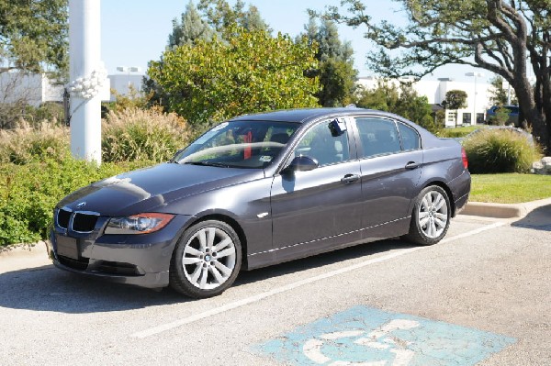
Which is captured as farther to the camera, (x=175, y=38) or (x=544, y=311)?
(x=175, y=38)

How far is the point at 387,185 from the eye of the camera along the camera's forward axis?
7637mm

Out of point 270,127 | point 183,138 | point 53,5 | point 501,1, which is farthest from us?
point 53,5

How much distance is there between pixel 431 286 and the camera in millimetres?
6535

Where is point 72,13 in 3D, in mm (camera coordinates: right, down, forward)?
(-3092, -2583, 10992)

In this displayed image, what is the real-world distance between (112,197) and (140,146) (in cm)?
906

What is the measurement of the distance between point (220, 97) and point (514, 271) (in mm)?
11284

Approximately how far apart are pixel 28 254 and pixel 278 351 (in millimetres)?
3976

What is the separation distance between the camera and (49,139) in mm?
14836

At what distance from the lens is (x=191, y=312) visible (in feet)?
19.1

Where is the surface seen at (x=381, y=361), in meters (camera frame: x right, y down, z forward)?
(0.68, 1.16, 4.67)

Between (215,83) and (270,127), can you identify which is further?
(215,83)

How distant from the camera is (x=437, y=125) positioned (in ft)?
126

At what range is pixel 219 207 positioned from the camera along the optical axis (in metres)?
6.20

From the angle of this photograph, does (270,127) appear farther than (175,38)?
No

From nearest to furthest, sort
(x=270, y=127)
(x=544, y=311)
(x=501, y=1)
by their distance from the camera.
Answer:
(x=544, y=311)
(x=270, y=127)
(x=501, y=1)

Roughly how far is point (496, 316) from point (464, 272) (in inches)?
57.0

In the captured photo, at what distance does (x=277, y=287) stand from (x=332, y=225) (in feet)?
3.01

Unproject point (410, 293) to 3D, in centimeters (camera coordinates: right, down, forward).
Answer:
(118, 97, 629)

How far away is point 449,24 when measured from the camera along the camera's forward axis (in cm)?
2697

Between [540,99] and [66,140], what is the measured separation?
20938mm

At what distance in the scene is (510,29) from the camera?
26484 millimetres

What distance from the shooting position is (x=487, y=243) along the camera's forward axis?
848 centimetres
